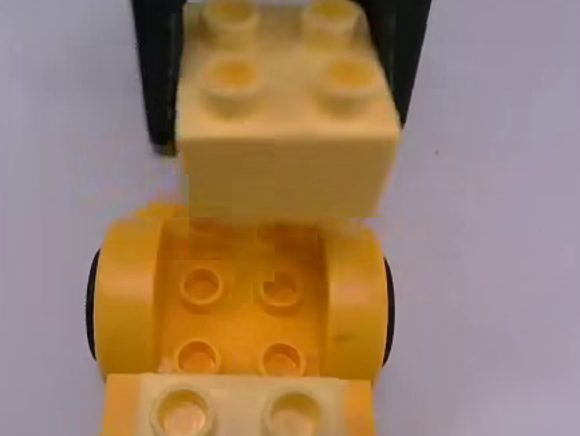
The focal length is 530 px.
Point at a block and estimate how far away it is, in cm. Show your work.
Position in the image: (290, 130)
Endpoints: (177, 109), (394, 109)
Size in pixels = 394 - 177 = 217 px
Physical size: about 3.0 cm
Distance from the camera = focal length * physical size / size in pixels = 530 * 3.0 / 217 = 7.3 cm
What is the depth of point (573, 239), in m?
0.145
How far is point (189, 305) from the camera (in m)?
0.104
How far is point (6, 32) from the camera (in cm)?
17.6
